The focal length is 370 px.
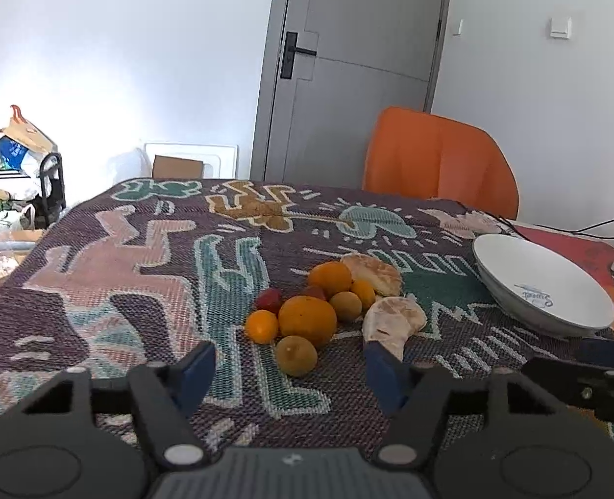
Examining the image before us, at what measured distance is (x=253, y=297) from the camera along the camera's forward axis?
0.993ft

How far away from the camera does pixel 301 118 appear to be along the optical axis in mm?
1696

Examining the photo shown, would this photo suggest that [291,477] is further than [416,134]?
No

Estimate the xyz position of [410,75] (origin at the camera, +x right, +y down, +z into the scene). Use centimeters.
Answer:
(54.2, -90.1, 168.1)

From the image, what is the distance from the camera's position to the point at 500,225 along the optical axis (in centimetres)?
59.8

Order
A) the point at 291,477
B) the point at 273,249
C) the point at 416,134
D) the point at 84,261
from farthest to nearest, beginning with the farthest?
the point at 416,134, the point at 273,249, the point at 84,261, the point at 291,477

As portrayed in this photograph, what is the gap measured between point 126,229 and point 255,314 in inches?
8.73

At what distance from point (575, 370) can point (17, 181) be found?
6.440 feet

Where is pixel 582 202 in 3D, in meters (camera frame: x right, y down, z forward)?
(0.853, -0.152, 0.885)

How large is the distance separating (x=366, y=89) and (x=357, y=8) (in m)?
0.428

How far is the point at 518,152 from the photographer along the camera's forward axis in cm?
116.8

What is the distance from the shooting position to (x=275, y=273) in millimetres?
342

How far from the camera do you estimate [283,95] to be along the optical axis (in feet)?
5.341

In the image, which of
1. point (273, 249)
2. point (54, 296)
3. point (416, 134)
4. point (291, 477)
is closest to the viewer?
point (291, 477)

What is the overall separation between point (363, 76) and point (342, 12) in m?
0.346

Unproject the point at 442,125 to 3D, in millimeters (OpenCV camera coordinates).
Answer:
(376, -344, 919)

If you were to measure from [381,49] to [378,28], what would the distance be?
11.3cm

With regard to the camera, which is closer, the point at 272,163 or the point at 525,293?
the point at 525,293

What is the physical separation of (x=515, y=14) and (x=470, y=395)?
5.265ft

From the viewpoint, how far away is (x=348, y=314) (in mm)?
293

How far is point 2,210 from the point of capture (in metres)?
1.232

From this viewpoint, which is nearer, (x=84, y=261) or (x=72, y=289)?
(x=72, y=289)

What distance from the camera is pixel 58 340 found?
8.52 inches
